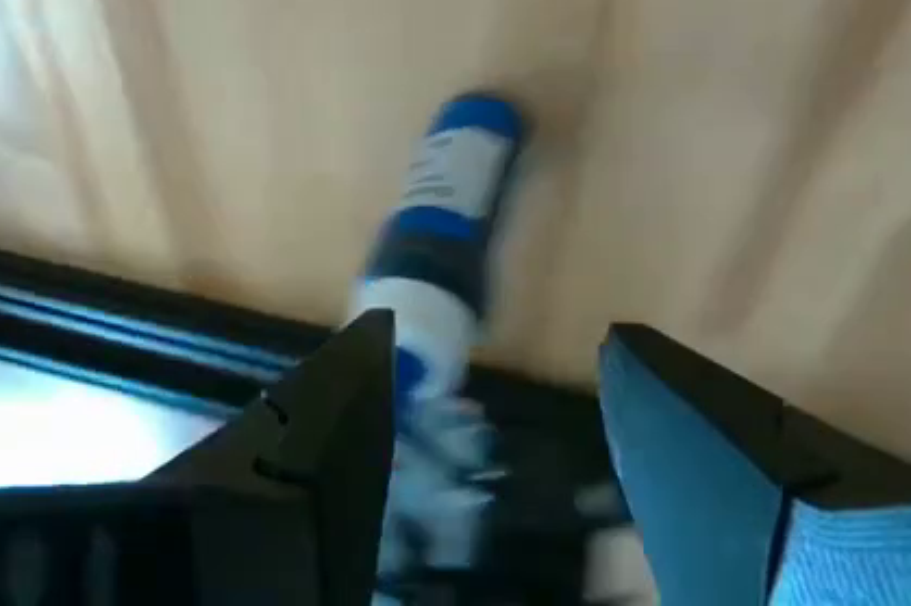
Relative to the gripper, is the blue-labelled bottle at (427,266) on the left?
yep
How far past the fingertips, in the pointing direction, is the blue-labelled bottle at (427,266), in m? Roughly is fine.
0.06
